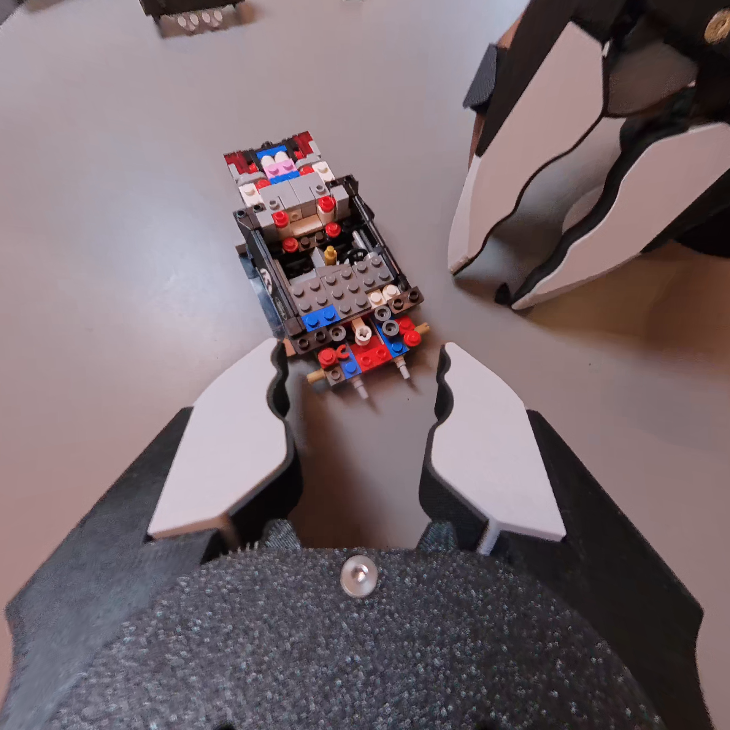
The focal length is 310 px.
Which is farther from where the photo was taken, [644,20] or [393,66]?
[393,66]

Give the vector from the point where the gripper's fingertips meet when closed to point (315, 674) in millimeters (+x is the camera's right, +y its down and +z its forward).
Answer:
(-5, 49, -104)

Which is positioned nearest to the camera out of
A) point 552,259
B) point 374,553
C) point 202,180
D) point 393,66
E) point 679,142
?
point 374,553

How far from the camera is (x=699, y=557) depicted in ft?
0.477

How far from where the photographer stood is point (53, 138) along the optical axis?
179 mm

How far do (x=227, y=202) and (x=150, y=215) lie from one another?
4.2cm

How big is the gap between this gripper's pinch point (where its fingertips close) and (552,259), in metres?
0.101

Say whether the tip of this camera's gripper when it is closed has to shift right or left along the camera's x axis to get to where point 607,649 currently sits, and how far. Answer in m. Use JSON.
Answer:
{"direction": "right", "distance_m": 0.035}

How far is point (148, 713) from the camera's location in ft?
0.119

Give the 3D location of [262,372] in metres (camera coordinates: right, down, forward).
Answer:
(-0.034, 0.002, 0.102)

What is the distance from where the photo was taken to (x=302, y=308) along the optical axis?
0.137 m

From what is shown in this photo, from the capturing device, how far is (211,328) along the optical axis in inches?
6.17

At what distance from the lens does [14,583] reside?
0.398 ft

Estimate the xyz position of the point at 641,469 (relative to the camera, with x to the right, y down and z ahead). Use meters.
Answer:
(0.140, 0.053, 0.155)

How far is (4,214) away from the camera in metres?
0.163

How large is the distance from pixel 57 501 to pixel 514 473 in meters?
0.179

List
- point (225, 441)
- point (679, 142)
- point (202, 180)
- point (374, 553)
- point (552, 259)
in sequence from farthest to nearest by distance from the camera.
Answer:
point (202, 180)
point (552, 259)
point (679, 142)
point (225, 441)
point (374, 553)

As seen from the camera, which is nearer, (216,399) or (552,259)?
(216,399)

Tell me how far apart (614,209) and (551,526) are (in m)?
0.127

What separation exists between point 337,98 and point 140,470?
24.7 cm

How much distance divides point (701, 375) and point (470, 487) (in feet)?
0.646

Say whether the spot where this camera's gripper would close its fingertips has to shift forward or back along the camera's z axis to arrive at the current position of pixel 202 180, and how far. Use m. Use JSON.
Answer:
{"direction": "forward", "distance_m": 0.037}

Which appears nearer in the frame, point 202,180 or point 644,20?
point 644,20

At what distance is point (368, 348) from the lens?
0.149 meters

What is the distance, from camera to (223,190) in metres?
0.180

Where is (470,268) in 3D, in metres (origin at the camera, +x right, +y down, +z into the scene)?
(0.062, -0.056, 0.179)

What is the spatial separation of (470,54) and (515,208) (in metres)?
0.191
